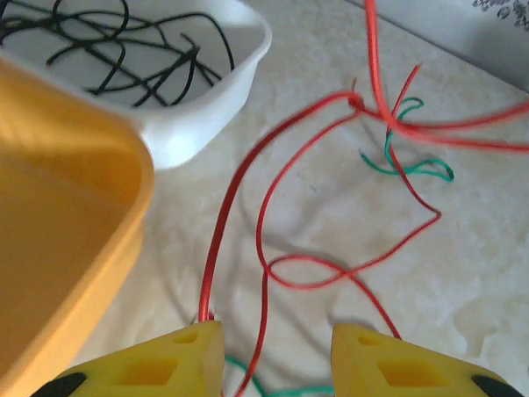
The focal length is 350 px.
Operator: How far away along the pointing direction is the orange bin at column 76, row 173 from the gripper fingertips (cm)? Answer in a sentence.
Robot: Measured along the approach axis, the fingertips are short of the orange bin at column 76, row 173 by 13.2 cm.
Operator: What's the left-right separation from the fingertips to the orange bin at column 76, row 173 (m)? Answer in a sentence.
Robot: For the fingers to line up with the orange bin at column 76, row 173, the hand should shift 0.125 m left.
